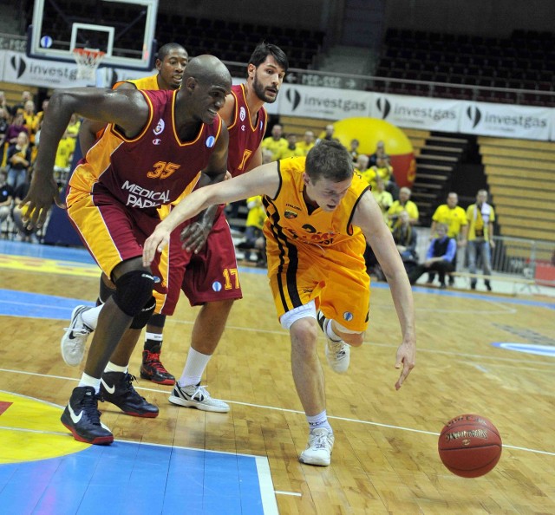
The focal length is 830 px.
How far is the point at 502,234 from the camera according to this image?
23344mm

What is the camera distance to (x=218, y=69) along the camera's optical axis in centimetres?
414

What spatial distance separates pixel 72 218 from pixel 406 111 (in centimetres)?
1925

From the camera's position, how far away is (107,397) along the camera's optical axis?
4.63 metres

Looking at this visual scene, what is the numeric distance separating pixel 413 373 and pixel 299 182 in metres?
3.34

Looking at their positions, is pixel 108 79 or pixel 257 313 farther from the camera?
pixel 108 79

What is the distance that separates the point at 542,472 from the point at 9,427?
2680mm

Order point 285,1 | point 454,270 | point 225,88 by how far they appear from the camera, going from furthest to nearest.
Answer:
point 285,1 → point 454,270 → point 225,88

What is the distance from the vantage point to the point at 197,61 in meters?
4.16

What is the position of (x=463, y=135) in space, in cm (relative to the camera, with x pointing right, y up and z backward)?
(569, 373, -2553)

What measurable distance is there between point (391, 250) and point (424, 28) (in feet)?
84.3

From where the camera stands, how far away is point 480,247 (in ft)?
60.1

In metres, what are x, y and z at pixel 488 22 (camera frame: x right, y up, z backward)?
(7.14, 7.93, -28.22)

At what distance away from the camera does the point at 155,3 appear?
15617 mm

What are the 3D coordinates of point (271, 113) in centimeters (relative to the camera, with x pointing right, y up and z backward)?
(-15, 390, -2252)

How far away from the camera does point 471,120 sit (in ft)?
74.2

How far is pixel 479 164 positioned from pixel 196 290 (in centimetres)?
2166

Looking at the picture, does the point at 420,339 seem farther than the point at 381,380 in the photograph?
Yes

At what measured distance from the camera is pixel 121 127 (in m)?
4.16

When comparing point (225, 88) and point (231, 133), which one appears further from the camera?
point (231, 133)

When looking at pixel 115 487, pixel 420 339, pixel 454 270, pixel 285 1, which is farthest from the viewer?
pixel 285 1

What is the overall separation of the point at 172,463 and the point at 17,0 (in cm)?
2538

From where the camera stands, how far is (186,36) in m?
27.0
